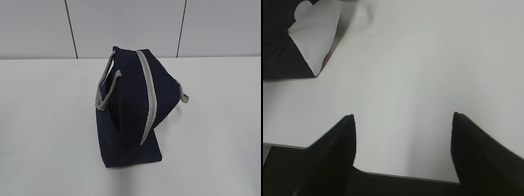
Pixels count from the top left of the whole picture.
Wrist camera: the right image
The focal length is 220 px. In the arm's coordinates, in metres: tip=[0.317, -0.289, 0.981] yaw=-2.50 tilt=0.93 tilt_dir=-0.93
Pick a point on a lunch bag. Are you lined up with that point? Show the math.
Lunch bag: pixel (289, 39)
Where the gripper would land if lowered straight down: (399, 175)
Gap right in the picture ≈ -0.180 m
Gap up in the picture ≈ 0.205 m
Picture right, in the arm's axes = (cos(yaw), sin(yaw)) = (cos(-2.50), sin(-2.50)) = (-0.801, -0.598)
Picture up, in the arm's axes = (-sin(yaw), cos(yaw)) = (0.598, -0.801)
Move = gap right * picture right + gap up * picture up = -0.180 * (-0.801, -0.598) + 0.205 * (0.598, -0.801) = (0.267, -0.057) m
New position = tip + move = (0.317, -0.289) + (0.267, -0.057) = (0.584, -0.346) m
Length of the move = sqrt(0.267^2 + (-0.057)^2) = 0.273 m
Lined up (within 0.02 m)? 0.273 >= 0.02, so no
